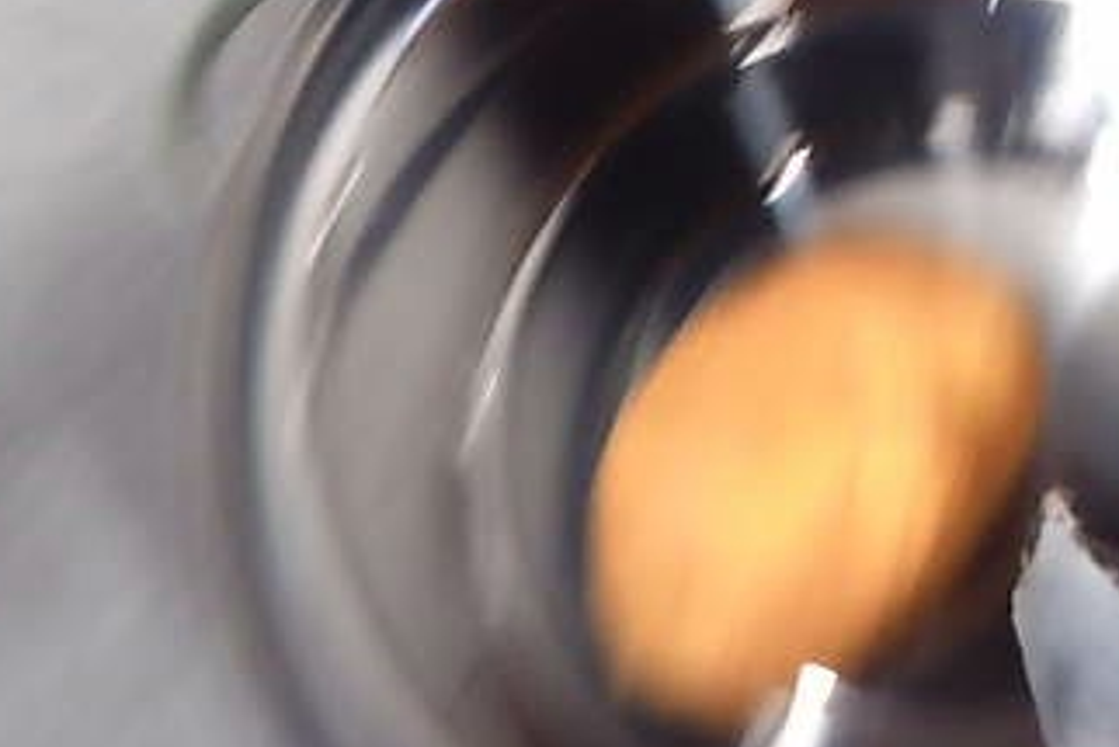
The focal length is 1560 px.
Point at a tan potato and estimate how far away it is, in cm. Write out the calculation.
Location: (811, 463)
Opposite edges: (647, 705), (949, 251)
Size in the image = sqrt((949 - 647)**2 + (705 - 251)**2) = 545 px
Physical size ~ 9.5 cm
Distance from the camera = focal length * physical size / size in the image = 1560 * 9.5 / 545 = 27.2 cm
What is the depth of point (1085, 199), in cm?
33.1
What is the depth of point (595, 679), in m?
0.301
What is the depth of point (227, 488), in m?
0.272
